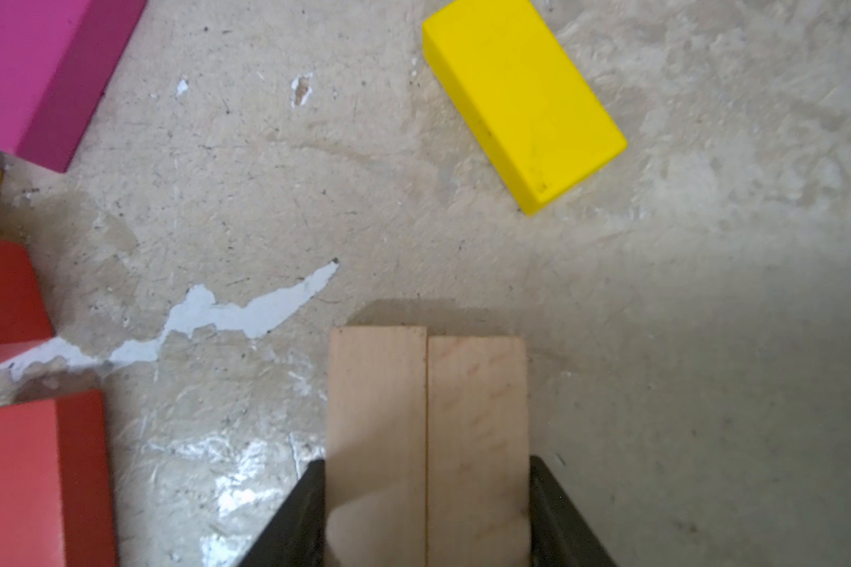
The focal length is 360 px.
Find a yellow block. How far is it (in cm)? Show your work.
Location: (539, 122)
Opposite edges: (455, 1), (578, 181)
Apparent size = √((578 - 455)² + (181 - 1)²) = 218 px
Real size ≈ 5.7 cm
Distance from the camera = focal length × real size / apparent size = 360 × 5.7 / 218 = 9.4 cm
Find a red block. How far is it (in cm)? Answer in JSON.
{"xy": [27, 501], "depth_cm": 8.8}
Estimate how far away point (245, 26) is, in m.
0.11
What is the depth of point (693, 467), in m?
0.10
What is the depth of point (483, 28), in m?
0.10
